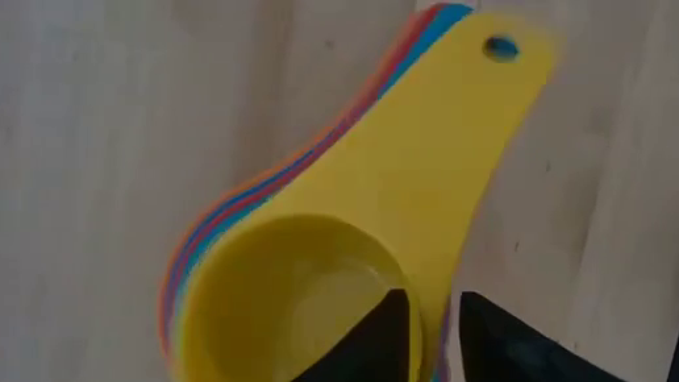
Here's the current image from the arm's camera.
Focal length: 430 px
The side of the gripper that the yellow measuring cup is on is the left.
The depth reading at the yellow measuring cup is 10.9 centimeters.
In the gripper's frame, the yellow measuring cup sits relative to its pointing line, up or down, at 2.0 centimeters up.
